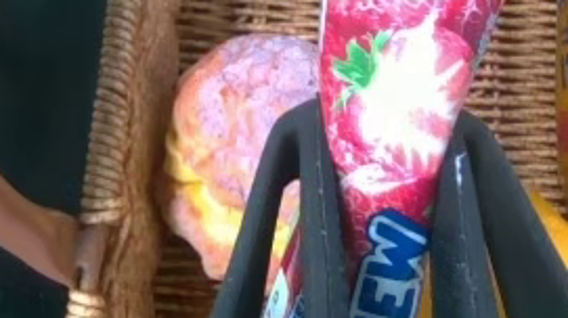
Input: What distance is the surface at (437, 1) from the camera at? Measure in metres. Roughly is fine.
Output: 0.10 m.
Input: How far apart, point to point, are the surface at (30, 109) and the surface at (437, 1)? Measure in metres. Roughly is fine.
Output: 0.19 m.
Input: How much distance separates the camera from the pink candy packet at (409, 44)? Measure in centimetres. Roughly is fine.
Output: 10 cm.
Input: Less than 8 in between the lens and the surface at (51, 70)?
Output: No.
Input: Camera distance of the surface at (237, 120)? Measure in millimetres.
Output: 184 mm.
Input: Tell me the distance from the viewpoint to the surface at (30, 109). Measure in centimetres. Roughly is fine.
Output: 25 cm.
